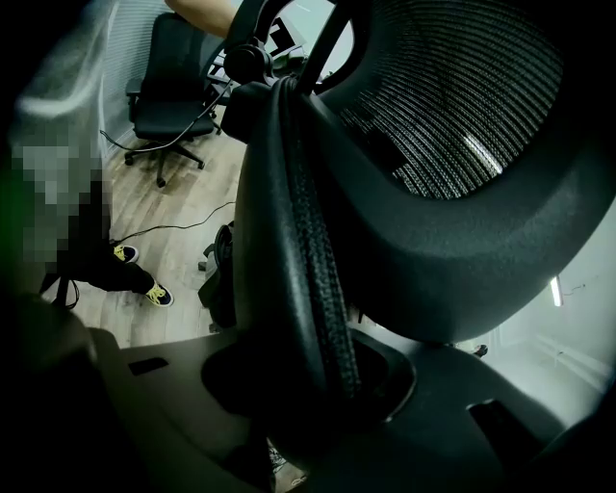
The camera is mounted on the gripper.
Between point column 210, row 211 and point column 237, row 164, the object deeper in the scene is point column 237, row 164.
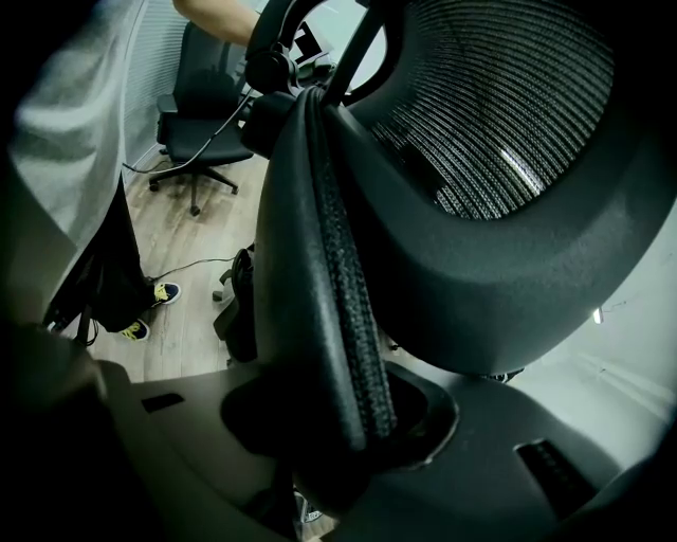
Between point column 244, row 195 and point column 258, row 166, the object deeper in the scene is point column 258, row 166.
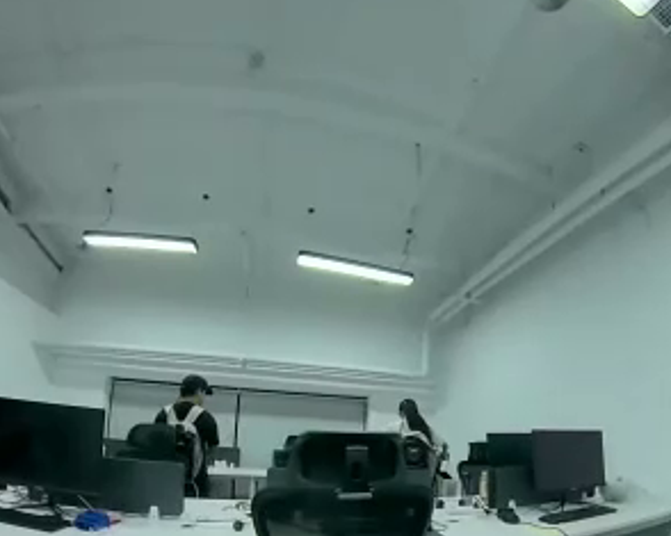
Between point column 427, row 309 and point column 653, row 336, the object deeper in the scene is point column 427, row 309.
